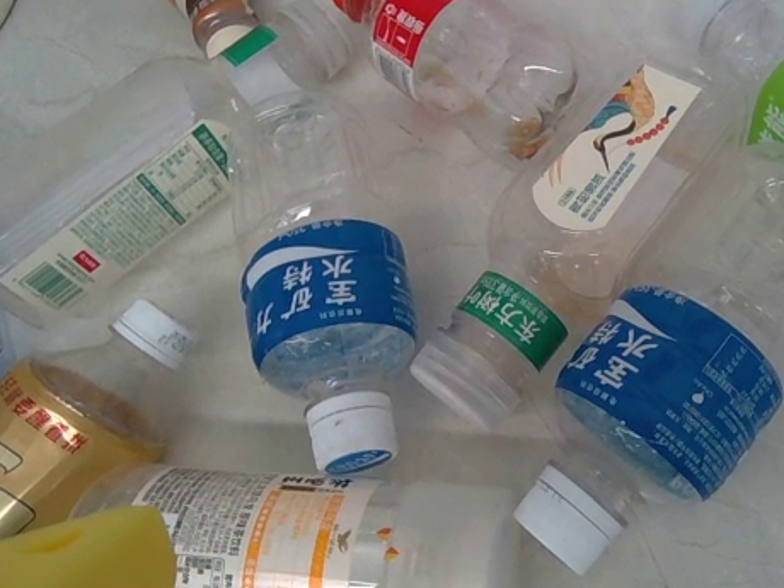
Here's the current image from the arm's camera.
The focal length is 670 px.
To slide the red-labelled bottle at column 449, row 34 until it touches the blue-labelled bottle at column 670, row 384, which way, left or right, must the red-labelled bottle at column 449, row 34 be pushed as seen in the image? Answer: Right.
If this image were a map with north pointing up, which of the red-labelled bottle at column 449, row 34 or the blue-labelled bottle at column 670, row 384 would lie further north? Answer: The red-labelled bottle.
An instruction says 'move ___ from the red-labelled bottle at column 449, row 34 to reach the orange-and-white-labelled bottle at column 278, row 554' in the camera's view. Which word would make it wrong, right or left? Answer: Right.
In Hebrew reading order, which of the blue-labelled bottle at column 670, row 384 or the orange-and-white-labelled bottle at column 278, row 554 would be read last? Answer: The orange-and-white-labelled bottle.
If the gripper always grabs whichever remaining object is closest to the camera, would it grab the blue-labelled bottle at column 670, row 384 later than the red-labelled bottle at column 449, row 34? Answer: No.
